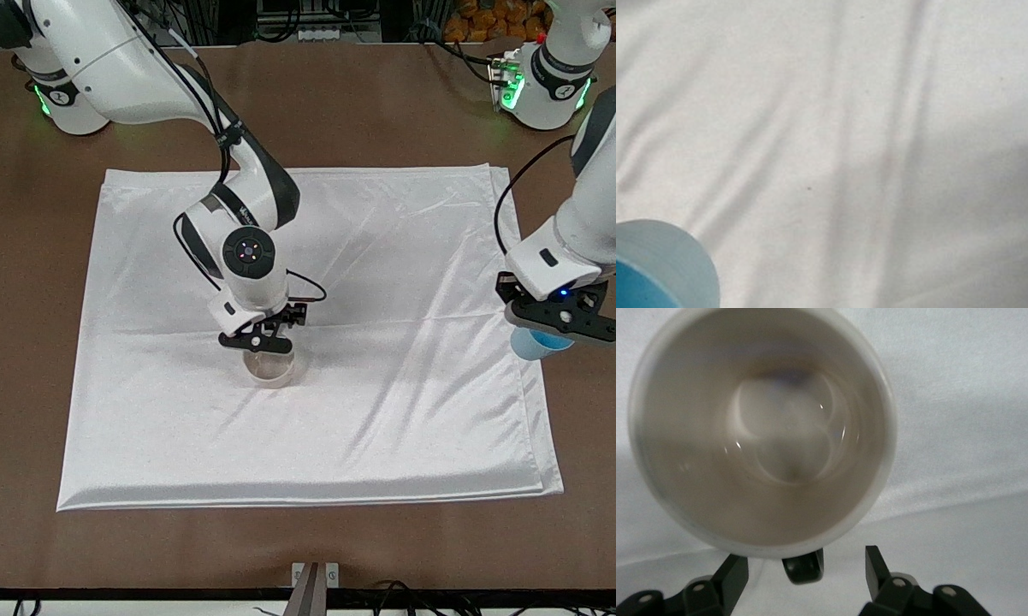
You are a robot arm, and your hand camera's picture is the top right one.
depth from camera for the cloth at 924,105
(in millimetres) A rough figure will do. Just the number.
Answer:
459
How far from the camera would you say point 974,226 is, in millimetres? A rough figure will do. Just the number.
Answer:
463
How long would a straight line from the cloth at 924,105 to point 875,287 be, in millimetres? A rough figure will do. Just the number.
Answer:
152
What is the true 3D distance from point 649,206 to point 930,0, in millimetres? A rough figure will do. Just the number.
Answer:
281
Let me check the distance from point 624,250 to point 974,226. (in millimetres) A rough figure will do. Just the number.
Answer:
364
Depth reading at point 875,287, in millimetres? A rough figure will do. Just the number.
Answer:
454
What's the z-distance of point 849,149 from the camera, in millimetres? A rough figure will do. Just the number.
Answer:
452
